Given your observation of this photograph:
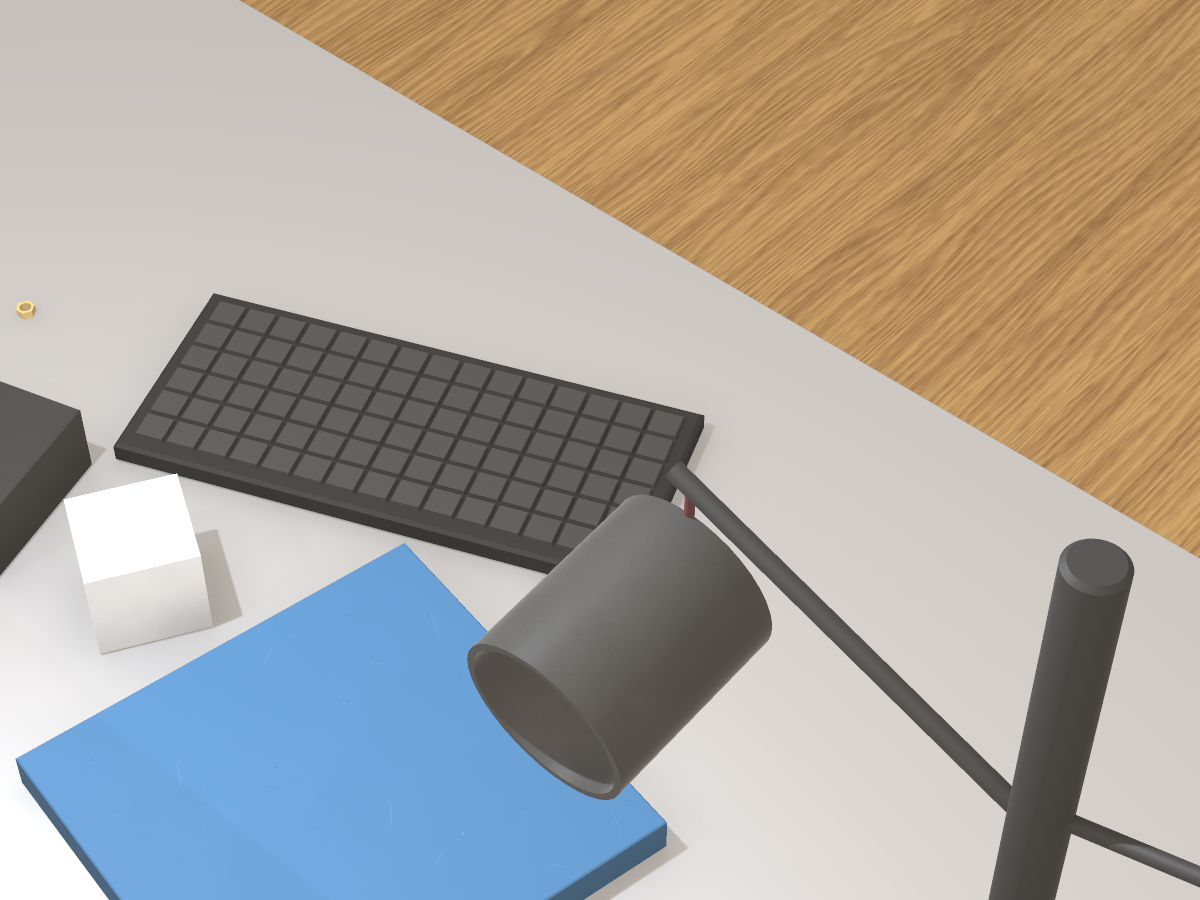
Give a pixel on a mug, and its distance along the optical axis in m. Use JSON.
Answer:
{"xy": [621, 645], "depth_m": 0.861}

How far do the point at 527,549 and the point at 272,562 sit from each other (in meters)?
0.138

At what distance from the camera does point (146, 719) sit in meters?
1.255

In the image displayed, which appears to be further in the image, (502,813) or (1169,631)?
(1169,631)

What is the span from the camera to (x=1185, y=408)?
8.800 ft

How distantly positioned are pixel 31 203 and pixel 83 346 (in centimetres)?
13.4

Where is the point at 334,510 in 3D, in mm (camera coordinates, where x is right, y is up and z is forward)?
(-144, -33, 1368)

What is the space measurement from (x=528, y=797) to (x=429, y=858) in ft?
0.191

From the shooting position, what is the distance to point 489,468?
4.515 feet

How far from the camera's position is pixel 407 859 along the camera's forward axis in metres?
1.199

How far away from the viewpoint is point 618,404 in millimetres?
1414

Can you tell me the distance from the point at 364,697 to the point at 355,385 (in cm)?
22.6

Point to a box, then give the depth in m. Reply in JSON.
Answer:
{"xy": [330, 768], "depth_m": 1.235}

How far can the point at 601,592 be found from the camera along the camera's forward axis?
87.1 centimetres

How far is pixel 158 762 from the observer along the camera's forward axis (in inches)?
48.70

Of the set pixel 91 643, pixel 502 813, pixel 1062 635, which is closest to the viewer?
pixel 1062 635

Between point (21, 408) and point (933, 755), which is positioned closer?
point (933, 755)

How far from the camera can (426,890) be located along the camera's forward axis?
1.187m

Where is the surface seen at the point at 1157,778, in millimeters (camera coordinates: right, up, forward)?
(278, -164, 1258)
